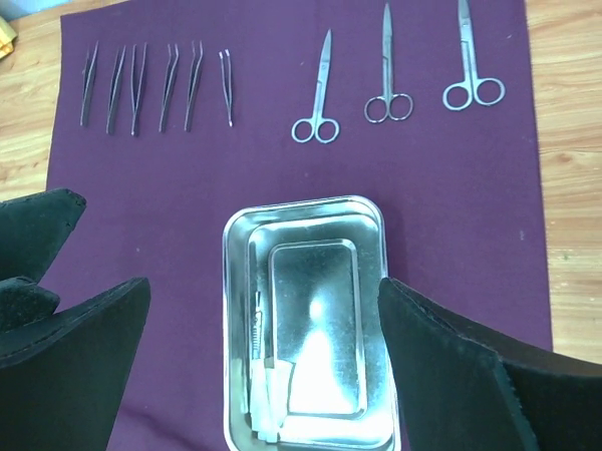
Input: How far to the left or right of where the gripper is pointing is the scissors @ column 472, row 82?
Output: Right by 196 millimetres
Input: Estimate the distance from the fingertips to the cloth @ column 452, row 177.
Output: 292 millimetres
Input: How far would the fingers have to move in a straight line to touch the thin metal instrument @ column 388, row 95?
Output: 328 millimetres
